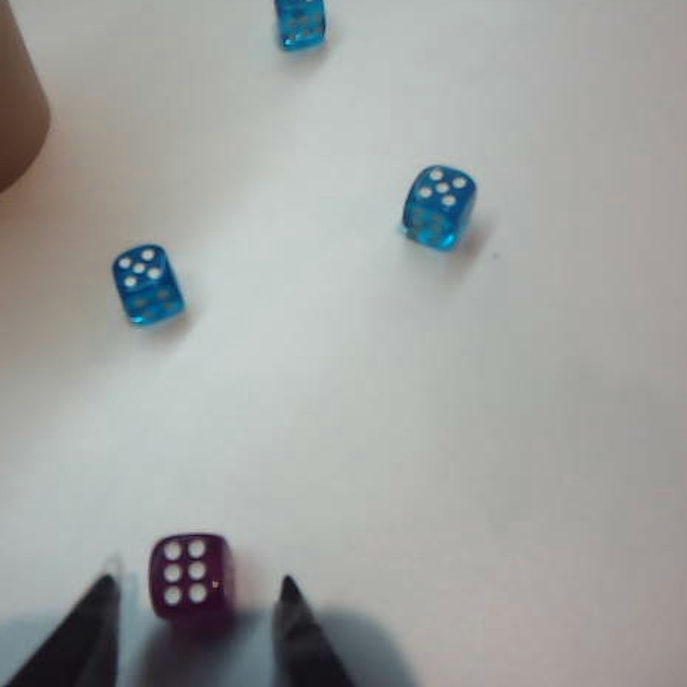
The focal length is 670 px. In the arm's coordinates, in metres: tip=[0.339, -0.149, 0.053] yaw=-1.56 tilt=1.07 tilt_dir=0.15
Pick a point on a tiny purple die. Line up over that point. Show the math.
Tiny purple die: at (191, 565)
Spot straight below the gripper: (213, 613)
Error right in the image: about -0.004 m
Error up in the image: about 0.007 m
Image right, in the arm's axes = (cos(yaw), sin(yaw)) = (cos(-1.56), sin(-1.56)) = (0.011, -1.000)
Image up, in the arm's axes = (-sin(yaw), cos(yaw)) = (1.000, 0.011)
Move = error right * image right + error up * image up = -0.004 * (0.011, -1.000) + 0.007 * (1.000, 0.011) = (0.007, 0.004) m
Target = tip + move = (0.339, -0.149) + (0.007, 0.004) = (0.346, -0.145) m
Length of the move = sqrt(0.007^2 + 0.004^2) = 0.008 m
Already lined up (within 0.02 m)? 0.008 < 0.02, so yes
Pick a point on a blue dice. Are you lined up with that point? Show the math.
Blue dice: at (145, 279)
Spot straight below the gripper: (213, 613)
Error right in the image: about -0.016 m
Error up in the image: about 0.061 m
Image right, in the arm's axes = (cos(yaw), sin(yaw)) = (cos(-1.56), sin(-1.56)) = (0.011, -1.000)
Image up, in the arm's axes = (-sin(yaw), cos(yaw)) = (1.000, 0.011)
Move = error right * image right + error up * image up = -0.016 * (0.011, -1.000) + 0.061 * (1.000, 0.011) = (0.061, 0.017) m
Target = tip + move = (0.339, -0.149) + (0.061, 0.017) = (0.400, -0.132) m
Length of the move = sqrt(0.061^2 + 0.017^2) = 0.063 m
Lined up (within 0.02 m)? 0.063 >= 0.02, so no
